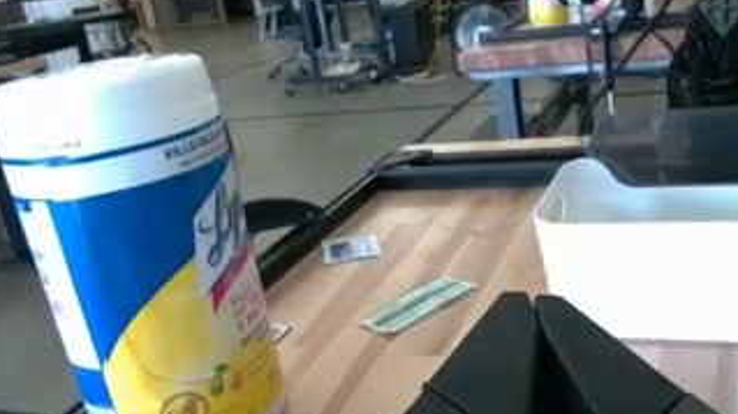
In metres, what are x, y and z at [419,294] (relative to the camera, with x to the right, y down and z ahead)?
(0.040, 0.066, 0.567)

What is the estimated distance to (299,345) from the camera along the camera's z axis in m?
0.53

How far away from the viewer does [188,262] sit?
385 millimetres

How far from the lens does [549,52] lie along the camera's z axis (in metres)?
1.71

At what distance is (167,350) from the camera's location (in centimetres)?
39.1

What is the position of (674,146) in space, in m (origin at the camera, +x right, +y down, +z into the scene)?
(0.235, -0.047, 0.551)

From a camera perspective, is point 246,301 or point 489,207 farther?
point 489,207

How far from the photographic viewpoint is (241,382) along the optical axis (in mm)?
415

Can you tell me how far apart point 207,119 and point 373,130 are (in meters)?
3.46

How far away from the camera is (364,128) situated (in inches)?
154.40

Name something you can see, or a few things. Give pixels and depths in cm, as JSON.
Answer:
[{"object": "yellow label", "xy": [193, 361], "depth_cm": 39.7}]

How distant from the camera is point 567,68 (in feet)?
5.59

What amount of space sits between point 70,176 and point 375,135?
11.270 ft

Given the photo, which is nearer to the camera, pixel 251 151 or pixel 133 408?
pixel 133 408

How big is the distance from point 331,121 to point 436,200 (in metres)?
3.50

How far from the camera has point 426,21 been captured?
16.034 feet

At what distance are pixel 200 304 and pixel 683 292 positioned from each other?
0.867 ft

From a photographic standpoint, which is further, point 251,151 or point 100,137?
point 251,151
